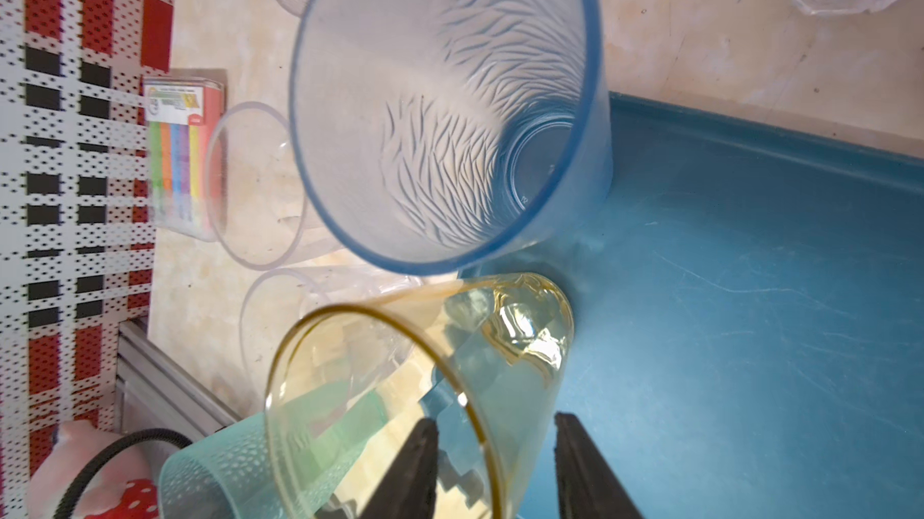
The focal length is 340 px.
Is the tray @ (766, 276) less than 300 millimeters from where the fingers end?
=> Yes
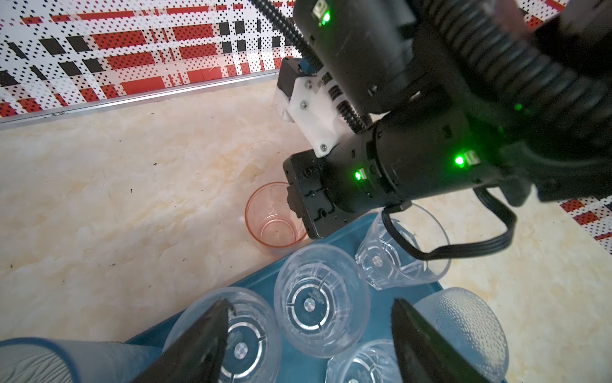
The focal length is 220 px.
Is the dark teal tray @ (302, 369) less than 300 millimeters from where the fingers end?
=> Yes
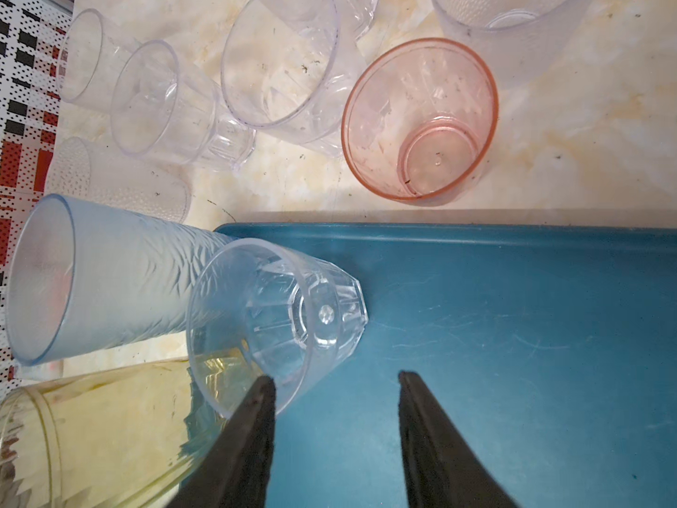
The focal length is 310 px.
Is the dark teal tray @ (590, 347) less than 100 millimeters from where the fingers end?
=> No
